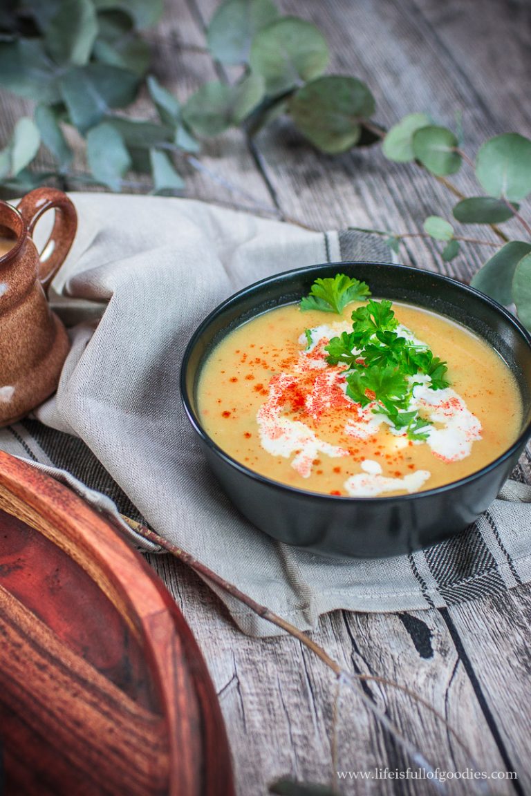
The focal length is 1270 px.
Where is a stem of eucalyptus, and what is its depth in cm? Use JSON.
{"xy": [310, 645], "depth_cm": 47.3}
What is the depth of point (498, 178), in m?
0.60
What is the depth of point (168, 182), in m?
0.69
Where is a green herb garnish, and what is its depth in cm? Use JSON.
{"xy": [377, 355], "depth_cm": 52.8}
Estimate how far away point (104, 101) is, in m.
0.73
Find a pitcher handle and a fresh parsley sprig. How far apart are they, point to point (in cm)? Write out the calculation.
Pitcher handle: at (58, 231), depth ≈ 58.1 cm
Fresh parsley sprig: at (334, 294), depth ≈ 56.3 cm
Difference in the image plane ≈ 12.9 cm
Depth difference = 58.1 − 56.3 = 1.8 cm
Straight-line distance = √(difference in the image plane² + depth difference²) = √(12.9² + 1.8²) = 13.0 cm
